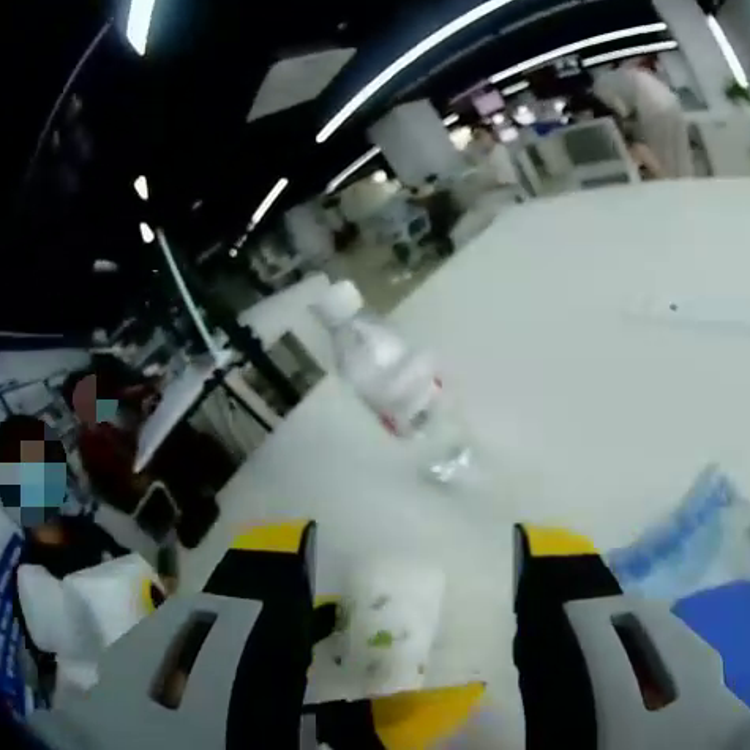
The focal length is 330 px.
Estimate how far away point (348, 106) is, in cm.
340.5
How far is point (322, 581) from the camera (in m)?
0.244
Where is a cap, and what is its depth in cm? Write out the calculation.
Pixel: (340, 303)
Edge pixels: (322, 320), (355, 287)
Apparent span = sqrt((355 - 322)^2 + (320 - 287)^2) = 47 px
True span: about 3.0 cm
Depth = focal length * true span / apparent span = 330 * 3.0 / 47 = 21.1 cm
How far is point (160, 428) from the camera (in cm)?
47.3
